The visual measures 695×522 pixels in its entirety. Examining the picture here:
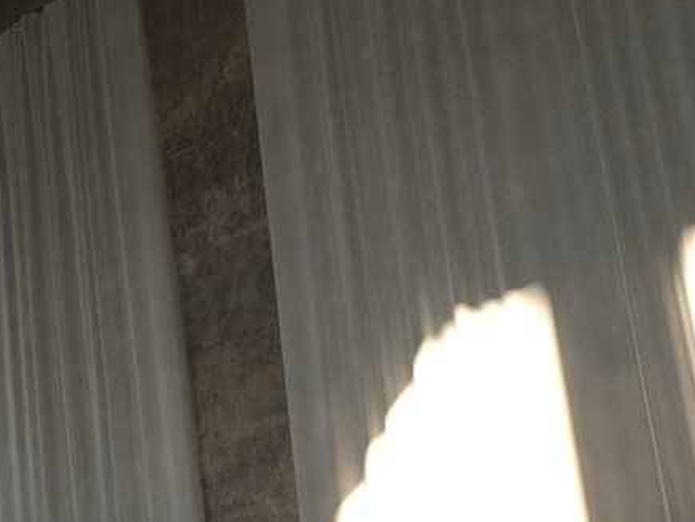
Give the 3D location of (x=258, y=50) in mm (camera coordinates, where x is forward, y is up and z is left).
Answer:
(11059, 1593, 696)

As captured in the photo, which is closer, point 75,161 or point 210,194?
point 210,194

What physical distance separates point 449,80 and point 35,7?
195 inches

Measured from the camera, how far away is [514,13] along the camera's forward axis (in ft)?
31.9

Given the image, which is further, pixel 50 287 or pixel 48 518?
pixel 50 287

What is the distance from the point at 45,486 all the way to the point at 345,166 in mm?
3580

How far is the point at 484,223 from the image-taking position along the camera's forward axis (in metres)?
9.42

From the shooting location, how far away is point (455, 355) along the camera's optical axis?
9281mm

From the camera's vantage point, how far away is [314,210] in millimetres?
10288

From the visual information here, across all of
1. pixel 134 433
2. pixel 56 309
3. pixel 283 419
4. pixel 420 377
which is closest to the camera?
pixel 420 377

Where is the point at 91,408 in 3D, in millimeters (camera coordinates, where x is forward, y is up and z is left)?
(11180, -1174, 2069)

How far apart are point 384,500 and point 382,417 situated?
22.9 inches

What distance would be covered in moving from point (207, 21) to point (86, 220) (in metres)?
1.88

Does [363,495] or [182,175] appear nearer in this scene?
[363,495]

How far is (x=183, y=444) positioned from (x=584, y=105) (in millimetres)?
3750

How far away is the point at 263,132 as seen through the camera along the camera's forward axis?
10.8 metres

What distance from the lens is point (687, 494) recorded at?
26.7 ft

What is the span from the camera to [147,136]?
37.9 feet

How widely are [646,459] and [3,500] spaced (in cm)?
564

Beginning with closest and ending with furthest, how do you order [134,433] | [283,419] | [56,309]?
[283,419], [134,433], [56,309]

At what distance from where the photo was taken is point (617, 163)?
8.98 m

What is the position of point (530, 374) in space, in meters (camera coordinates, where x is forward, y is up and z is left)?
(8.88, -0.72, -1.13)

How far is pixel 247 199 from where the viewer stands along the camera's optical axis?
431 inches
